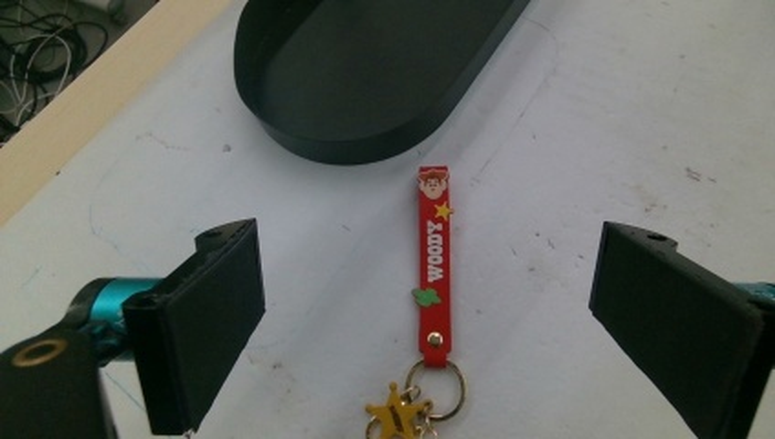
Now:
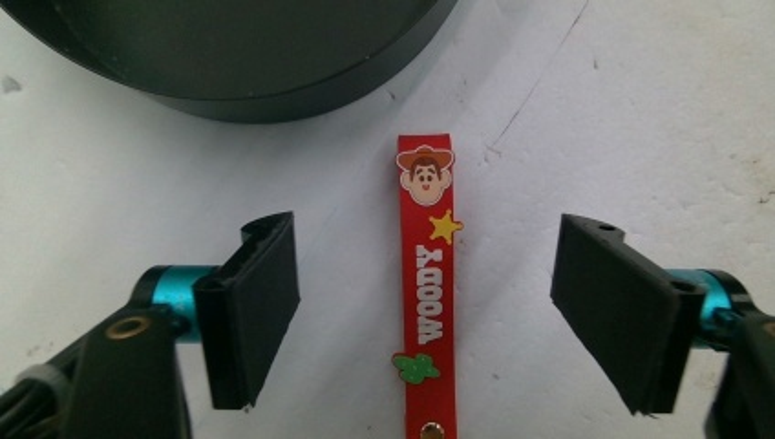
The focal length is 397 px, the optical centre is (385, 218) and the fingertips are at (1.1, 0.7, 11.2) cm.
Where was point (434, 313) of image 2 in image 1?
[437, 263]
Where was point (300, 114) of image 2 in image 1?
[364, 158]
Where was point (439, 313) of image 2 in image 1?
[440, 263]
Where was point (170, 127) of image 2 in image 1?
[295, 171]
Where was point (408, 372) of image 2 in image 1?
[421, 299]
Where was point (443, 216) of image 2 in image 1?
[442, 205]
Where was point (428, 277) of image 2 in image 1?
[434, 239]
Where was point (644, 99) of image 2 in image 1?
[564, 154]
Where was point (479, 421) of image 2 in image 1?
[467, 340]
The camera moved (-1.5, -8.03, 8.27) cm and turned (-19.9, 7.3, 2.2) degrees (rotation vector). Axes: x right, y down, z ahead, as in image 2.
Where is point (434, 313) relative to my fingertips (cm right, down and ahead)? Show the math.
In image 1: (437, 263)
Lens distortion: small
Corrected for the turn = (437, 263) rotated by (19.9, -7.3, -2.2) degrees = (385, 122)
Parallax in y = 122 - 313 = -191 px
Pixels from centre = 122 - 218 = -96 px
Depth = (focal length × move down - pixels from centre × move ahead) / parallax = (397 × (-8.03) - (-96) × 8.27) / (-191) = (-3187.91 - (-793.92)) / (-191) = -2393.99 / (-191) = 12.5 cm
Right of the camera = (x - centre x) × depth / focal length = (434 - 385) × 12.5 / 397 = 1.5 cm
Down from the camera = (y - centre y) × depth / focal length = (313 - 218) × 12.5 / 397 = 3.0 cm
Offset = (right, down, depth) - fingertips = (1.5, 3.0, 12.5) - (1.1, 0.7, 11.2) = (0.4, 2.3, 1.3) cm
Between the fingers? no
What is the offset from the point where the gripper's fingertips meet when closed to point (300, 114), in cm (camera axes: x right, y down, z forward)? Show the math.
In image 1: (364, 158)
Lens distortion: small
Corrected for the turn = (364, 158) rotated by (19.9, -7.3, -2.2) degrees = (301, 2)
Parallax in y = 2 - 114 = -112 px
Pixels from centre = 2 - 218 = -216 px
Depth = (focal length × move down - pixels from centre × move ahead) / parallax = (397 × (-8.03) - (-216) × 8.27) / (-112) = (-3187.91 - (-1786.32)) / (-112) = -1401.59 / (-112) = 12.5 cm
Right of the camera = (x - centre x) × depth / focal length = (300 - 385) × 12.5 / 397 = -2.7 cm
Down from the camera = (y - centre y) × depth / focal length = (114 - 218) × 12.5 / 397 = -3.3 cm
Offset = (right, down, depth) - fingertips = (-2.7, -3.3, 12.5) - (1.1, 0.7, 11.2) = (-3.8, -4.0, 1.3) cm
Between the fingers? no
